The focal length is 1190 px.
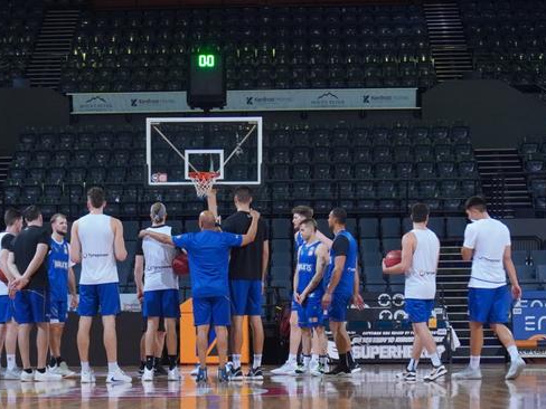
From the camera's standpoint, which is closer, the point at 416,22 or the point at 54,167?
the point at 54,167

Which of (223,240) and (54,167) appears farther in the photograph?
(54,167)

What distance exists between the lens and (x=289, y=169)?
26441 mm

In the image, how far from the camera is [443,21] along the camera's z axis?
3523 cm

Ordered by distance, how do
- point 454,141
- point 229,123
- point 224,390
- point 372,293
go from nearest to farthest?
point 224,390 < point 372,293 < point 229,123 < point 454,141

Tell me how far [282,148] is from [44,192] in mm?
5501

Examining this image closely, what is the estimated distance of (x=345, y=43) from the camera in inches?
1284

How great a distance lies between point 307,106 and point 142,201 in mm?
6650

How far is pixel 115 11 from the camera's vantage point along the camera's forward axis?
117ft

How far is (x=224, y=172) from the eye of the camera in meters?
23.3

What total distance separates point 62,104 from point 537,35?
1325 cm

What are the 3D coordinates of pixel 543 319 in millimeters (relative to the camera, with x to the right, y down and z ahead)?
(4398, 1867, 19429)

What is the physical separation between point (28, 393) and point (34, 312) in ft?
7.19

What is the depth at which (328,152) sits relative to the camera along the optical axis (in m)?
27.2

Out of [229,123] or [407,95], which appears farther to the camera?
[407,95]

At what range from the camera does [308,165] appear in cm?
2652

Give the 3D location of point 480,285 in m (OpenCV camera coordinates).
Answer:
(2.35, 0.92, 13.48)

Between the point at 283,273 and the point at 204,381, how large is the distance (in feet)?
31.2

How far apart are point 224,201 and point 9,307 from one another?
34.9 feet

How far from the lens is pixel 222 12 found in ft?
115

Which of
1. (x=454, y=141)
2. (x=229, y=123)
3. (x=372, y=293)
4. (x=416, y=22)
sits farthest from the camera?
(x=416, y=22)

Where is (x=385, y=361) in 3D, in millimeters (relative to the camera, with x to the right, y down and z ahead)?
(1770, 2474, 18766)

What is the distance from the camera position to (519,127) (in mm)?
30054
